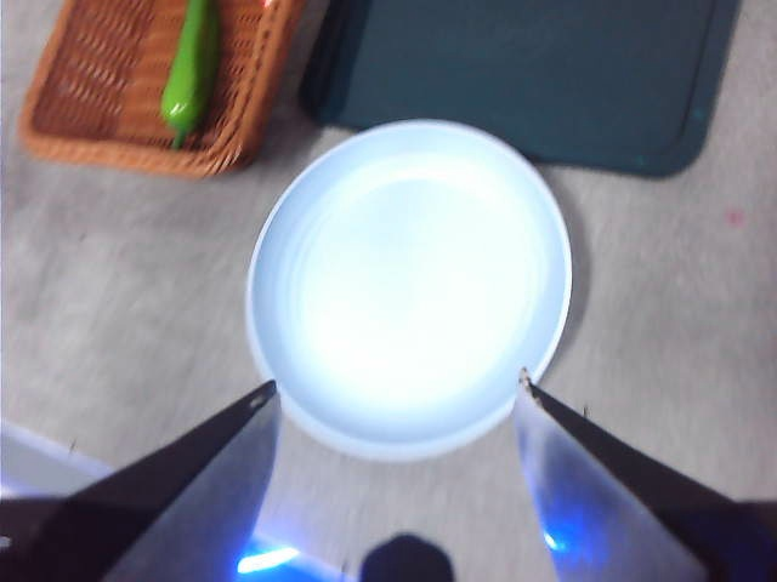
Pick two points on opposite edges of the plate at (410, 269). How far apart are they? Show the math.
True size ~ 20.6 cm
Edge pixels: (287, 411), (531, 166)
Size in pixels = sqrt((531 - 287)**2 + (411 - 166)**2) = 346 px
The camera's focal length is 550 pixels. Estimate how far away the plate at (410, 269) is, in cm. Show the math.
Depth = focal length * true size / size in pixels = 550 * 20.6 / 346 = 32.7 cm
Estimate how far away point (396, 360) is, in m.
0.332
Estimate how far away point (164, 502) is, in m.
0.077
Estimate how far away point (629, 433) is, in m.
0.288
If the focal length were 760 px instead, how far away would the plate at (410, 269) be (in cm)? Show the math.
Depth = focal length * true size / size in pixels = 760 * 20.6 / 346 = 45.2 cm
